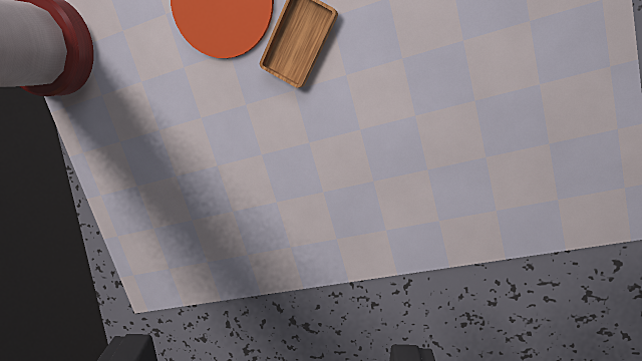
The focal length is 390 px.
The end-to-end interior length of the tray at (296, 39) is 6 cm.
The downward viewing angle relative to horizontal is 70°.
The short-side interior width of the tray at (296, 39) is 3 cm.
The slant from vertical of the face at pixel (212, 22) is 90°.
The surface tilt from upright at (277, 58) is 90°.
